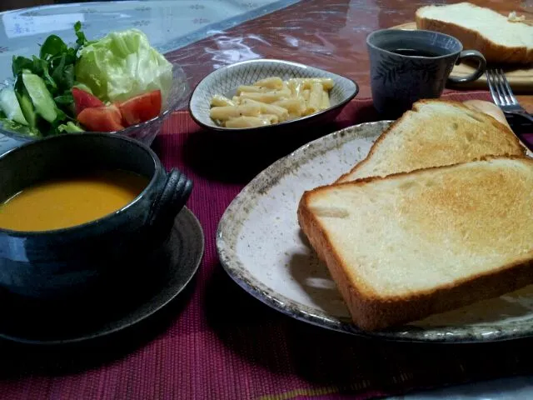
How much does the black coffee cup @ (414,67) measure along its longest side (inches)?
3.7
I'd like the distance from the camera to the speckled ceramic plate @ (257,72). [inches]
25.2
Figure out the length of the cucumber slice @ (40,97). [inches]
1.7
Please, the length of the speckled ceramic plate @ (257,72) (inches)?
5.8
